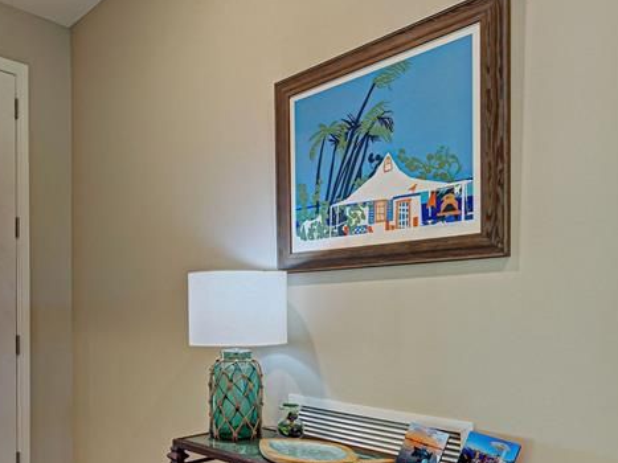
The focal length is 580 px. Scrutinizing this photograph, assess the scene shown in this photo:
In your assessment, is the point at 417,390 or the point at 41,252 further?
the point at 41,252

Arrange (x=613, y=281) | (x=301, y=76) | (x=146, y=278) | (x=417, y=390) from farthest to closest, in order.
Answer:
(x=146, y=278) > (x=301, y=76) > (x=417, y=390) > (x=613, y=281)

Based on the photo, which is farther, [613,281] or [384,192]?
[384,192]

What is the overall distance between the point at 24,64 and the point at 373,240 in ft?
7.68

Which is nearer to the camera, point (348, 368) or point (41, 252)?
point (348, 368)

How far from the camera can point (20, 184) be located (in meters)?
2.92

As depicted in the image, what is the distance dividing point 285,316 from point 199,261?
0.63m

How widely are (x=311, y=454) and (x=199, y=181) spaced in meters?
1.27

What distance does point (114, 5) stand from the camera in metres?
2.99

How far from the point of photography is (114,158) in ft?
9.45

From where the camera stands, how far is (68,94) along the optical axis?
3242 millimetres

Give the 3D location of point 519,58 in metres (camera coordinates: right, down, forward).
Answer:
(0.49, -0.40, 1.59)

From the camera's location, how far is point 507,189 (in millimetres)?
1547

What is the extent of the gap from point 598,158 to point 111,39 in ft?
7.88

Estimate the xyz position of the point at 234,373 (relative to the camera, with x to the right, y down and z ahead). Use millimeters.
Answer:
(-240, 455, 1771)

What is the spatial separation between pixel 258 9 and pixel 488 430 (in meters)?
1.64

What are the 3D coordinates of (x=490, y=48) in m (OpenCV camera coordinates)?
(0.43, -0.44, 1.62)

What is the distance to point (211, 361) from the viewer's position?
2254 millimetres

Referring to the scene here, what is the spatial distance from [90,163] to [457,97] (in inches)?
81.7

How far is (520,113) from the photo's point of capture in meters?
1.57

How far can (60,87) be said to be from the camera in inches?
126

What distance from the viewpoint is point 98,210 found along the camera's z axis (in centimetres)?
294

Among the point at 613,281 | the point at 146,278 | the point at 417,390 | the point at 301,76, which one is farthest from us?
the point at 146,278
